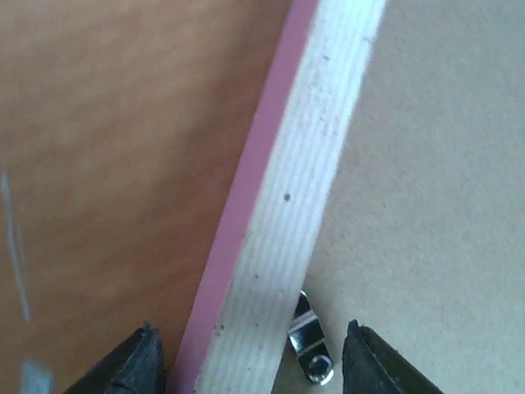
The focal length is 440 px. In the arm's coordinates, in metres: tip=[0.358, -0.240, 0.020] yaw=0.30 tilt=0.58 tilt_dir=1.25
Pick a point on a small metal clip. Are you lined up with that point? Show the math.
Small metal clip: at (307, 336)
Where the gripper would land: (253, 355)
Offset right in the image ~ 0.014 m
Offset up in the image ~ 0.002 m
Image right, in the arm's axes = (cos(yaw), sin(yaw)) = (cos(0.30), sin(0.30)) = (0.955, 0.296)
Image up, in the arm's axes = (-sin(yaw), cos(yaw)) = (-0.296, 0.955)
Move = offset right * image right + offset up * image up = 0.014 * (0.955, 0.296) + 0.002 * (-0.296, 0.955) = (0.013, 0.006) m
Target = tip + move = (0.358, -0.240) + (0.013, 0.006) = (0.371, -0.234) m
Length of the move = sqrt(0.013**2 + 0.006**2) = 0.014 m
Lined up (within 0.02 m)? 0.014 < 0.02, so yes
